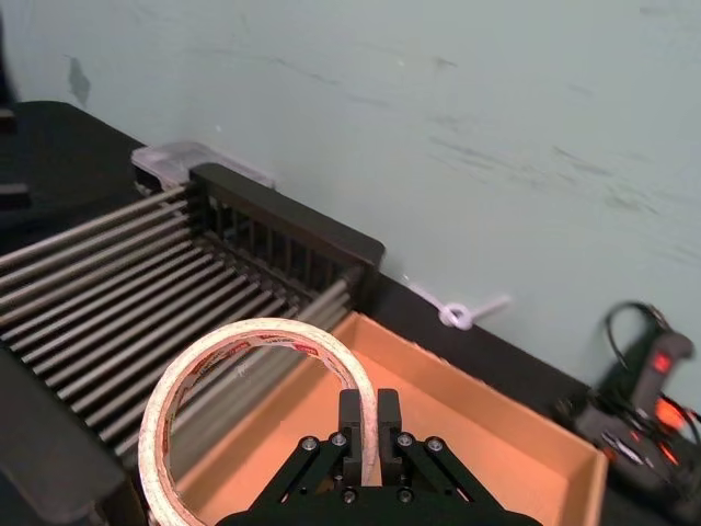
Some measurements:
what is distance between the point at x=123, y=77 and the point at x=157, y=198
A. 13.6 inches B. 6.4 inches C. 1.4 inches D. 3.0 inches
A
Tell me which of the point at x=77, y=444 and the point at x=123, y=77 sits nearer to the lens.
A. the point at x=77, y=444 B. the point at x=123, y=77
A
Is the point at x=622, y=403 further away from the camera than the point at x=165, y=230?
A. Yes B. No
B
